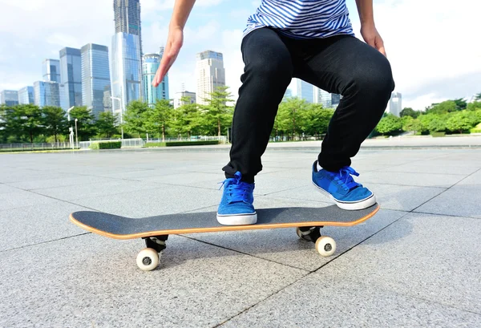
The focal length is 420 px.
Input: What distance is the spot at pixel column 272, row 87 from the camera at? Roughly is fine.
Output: Around 103 cm
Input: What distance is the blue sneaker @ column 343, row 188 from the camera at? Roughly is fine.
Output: Around 115 cm
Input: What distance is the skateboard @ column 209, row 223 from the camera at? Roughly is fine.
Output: Around 103 cm
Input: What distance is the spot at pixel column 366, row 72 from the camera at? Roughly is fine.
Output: Around 106 cm
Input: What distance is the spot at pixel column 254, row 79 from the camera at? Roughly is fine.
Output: Around 103 cm
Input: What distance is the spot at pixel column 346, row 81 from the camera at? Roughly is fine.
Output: Around 109 cm
